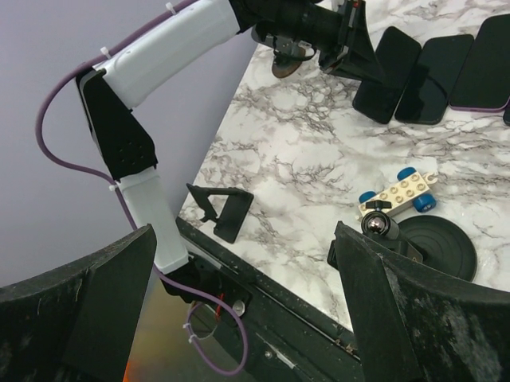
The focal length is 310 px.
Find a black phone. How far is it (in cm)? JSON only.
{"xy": [482, 87], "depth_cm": 42.3}
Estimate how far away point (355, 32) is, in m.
0.46
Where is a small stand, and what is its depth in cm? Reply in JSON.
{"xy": [229, 223], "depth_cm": 67.5}
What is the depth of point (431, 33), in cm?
51.2
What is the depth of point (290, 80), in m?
0.71
